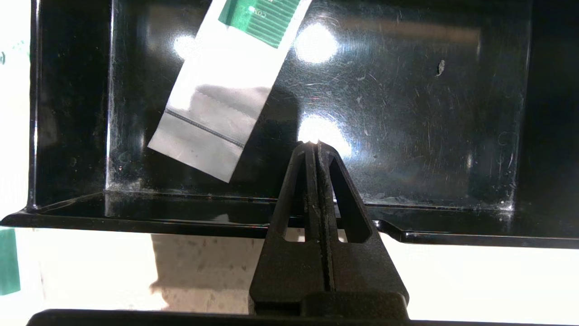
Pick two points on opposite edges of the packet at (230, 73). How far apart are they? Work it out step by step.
Actual span ≈ 4.0 cm
Edge pixels: (188, 54), (270, 92)
Span in the image = √((270 − 188)² + (92 − 54)²) = 90 px
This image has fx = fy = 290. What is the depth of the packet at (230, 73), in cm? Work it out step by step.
Distance = focal length × actual span ÷ span in the image = 290 × 4.0 ÷ 90 = 12.9 cm
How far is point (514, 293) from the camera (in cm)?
14.9
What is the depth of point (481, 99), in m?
0.14
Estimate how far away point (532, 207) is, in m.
0.14
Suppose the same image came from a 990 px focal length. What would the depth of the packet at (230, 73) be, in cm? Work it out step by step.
Distance = focal length × actual span ÷ span in the image = 990 × 4.0 ÷ 90 = 44.0 cm
